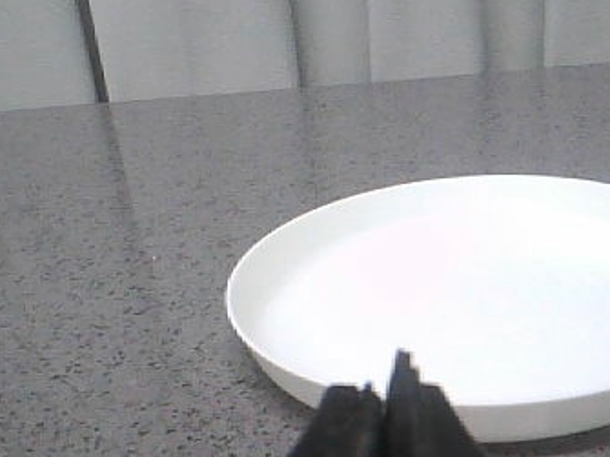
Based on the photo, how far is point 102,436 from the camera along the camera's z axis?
0.288 meters

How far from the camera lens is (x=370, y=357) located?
30.8cm

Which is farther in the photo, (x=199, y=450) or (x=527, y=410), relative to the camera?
(x=199, y=450)

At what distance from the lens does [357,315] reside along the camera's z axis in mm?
338

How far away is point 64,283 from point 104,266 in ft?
0.067

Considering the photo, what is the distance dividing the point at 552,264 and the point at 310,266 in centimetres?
10.1

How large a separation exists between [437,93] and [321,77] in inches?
4.30

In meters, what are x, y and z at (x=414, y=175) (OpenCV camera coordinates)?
(0.061, -0.030, 0.497)

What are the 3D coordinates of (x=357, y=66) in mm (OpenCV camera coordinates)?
(42, -129, 714)

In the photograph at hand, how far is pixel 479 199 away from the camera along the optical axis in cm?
41.0

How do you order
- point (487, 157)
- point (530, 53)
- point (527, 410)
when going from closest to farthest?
point (527, 410), point (487, 157), point (530, 53)

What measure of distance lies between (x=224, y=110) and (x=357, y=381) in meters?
0.409

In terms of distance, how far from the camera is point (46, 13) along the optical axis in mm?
707

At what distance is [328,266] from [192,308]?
0.059m

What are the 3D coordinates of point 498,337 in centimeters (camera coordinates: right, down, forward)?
(6.8, 3.9, 31.1)

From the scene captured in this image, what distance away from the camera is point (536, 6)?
68.7 centimetres

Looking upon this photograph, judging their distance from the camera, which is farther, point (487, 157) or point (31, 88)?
point (31, 88)

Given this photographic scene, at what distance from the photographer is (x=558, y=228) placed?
1.260ft

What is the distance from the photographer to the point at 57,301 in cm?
39.0

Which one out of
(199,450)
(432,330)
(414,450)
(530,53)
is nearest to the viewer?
(414,450)

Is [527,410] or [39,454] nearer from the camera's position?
[527,410]

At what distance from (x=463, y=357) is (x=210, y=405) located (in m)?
0.086

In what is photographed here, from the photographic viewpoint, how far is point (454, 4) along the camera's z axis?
67.9 centimetres
